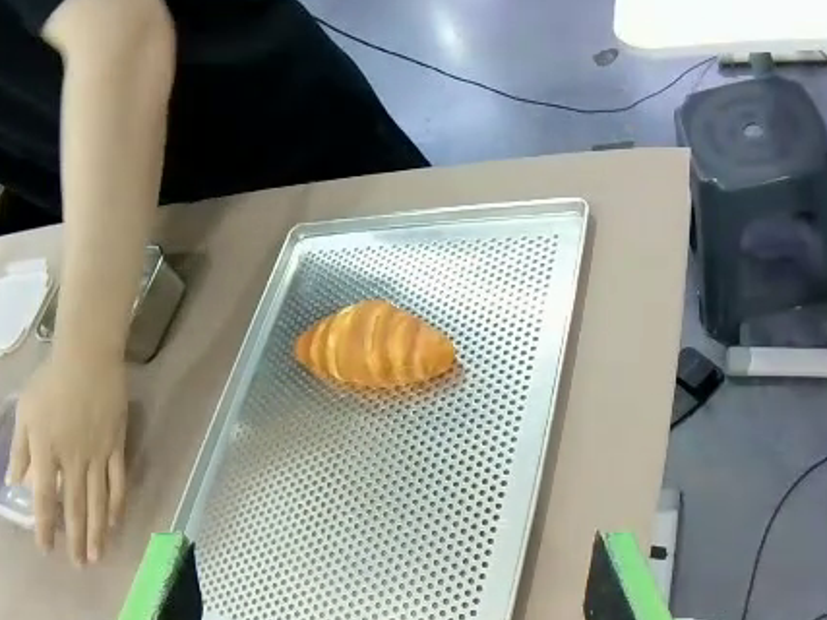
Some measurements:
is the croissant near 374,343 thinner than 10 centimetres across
Yes
